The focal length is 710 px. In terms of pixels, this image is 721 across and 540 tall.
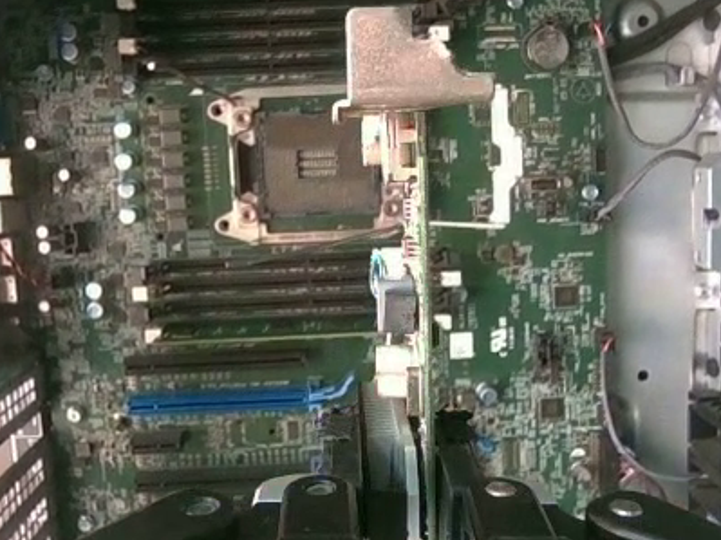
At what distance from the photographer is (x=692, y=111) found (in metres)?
0.36

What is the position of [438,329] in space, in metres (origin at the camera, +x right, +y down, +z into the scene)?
(0.039, 0.030, 0.363)

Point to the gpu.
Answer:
(405,313)

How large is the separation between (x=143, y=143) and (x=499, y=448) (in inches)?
9.31

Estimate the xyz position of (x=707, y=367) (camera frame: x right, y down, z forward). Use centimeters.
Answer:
(18.6, 5.2, 38.5)

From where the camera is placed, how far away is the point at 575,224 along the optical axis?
355 millimetres

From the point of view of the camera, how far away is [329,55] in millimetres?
336

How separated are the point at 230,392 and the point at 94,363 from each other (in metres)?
0.07

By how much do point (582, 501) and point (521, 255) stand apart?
13.5cm

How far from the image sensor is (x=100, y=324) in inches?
14.01

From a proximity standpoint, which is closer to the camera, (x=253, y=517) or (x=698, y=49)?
(x=253, y=517)

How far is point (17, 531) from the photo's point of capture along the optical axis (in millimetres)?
324

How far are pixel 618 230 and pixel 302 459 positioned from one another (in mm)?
204

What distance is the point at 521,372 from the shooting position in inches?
14.45

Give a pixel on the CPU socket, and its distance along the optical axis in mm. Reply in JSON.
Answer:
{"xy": [302, 159], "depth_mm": 344}

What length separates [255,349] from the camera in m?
0.36

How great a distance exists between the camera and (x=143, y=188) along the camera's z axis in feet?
1.13

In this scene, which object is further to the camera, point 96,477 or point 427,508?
point 96,477

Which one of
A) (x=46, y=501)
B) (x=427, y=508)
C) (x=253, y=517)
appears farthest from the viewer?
(x=46, y=501)
